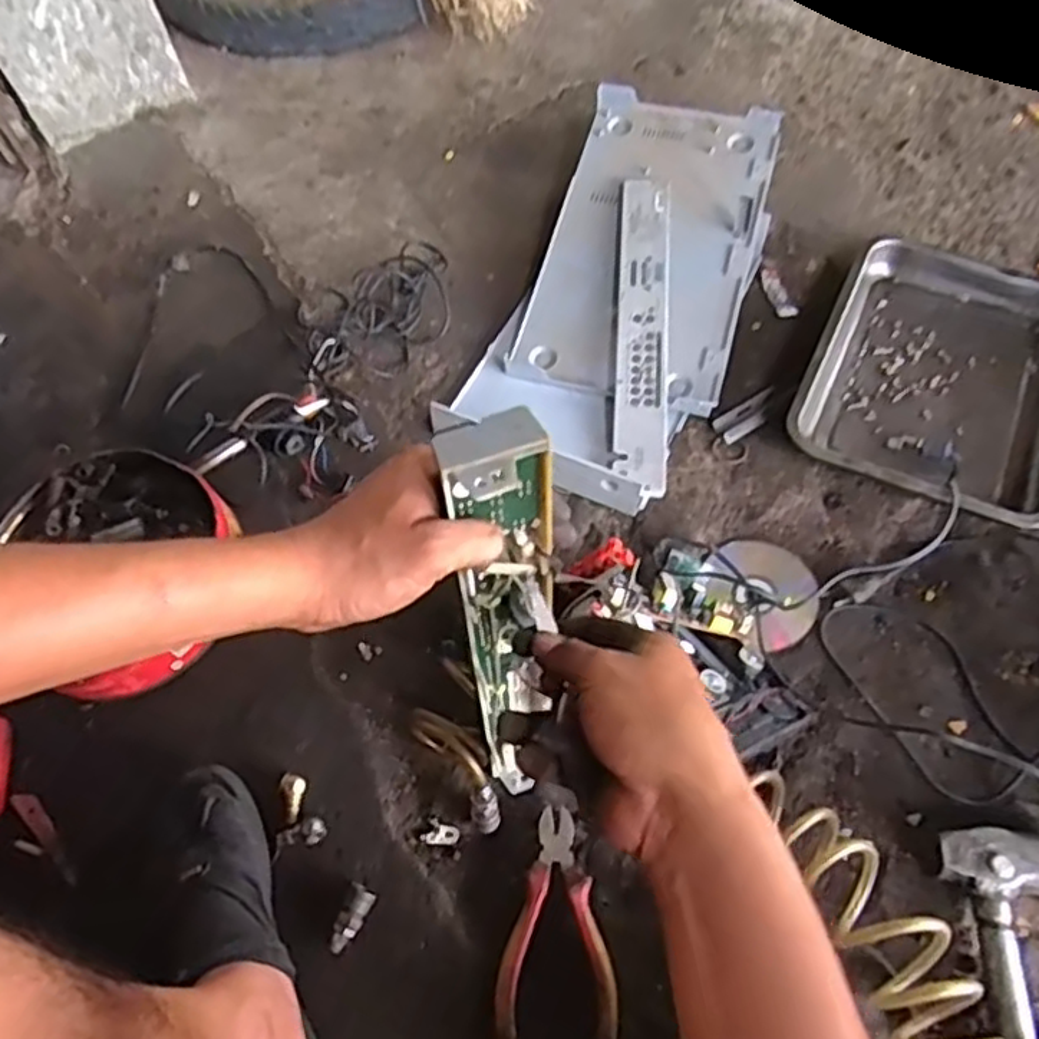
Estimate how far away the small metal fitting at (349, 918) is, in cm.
66.7
